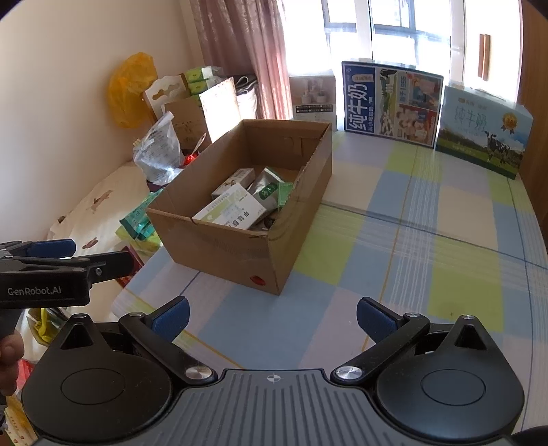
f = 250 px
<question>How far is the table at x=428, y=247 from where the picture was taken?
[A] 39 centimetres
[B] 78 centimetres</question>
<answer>A</answer>
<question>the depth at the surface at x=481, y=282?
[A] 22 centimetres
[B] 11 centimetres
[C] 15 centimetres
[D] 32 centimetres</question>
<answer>D</answer>
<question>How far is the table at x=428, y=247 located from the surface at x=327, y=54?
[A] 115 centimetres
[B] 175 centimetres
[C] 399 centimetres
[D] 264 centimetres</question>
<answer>B</answer>
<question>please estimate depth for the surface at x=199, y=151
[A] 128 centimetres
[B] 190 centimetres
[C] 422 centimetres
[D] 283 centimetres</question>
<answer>A</answer>
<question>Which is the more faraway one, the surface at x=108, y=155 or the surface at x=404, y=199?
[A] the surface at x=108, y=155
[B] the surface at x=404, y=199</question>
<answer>A</answer>
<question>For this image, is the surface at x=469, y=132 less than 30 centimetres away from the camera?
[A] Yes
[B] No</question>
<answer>B</answer>
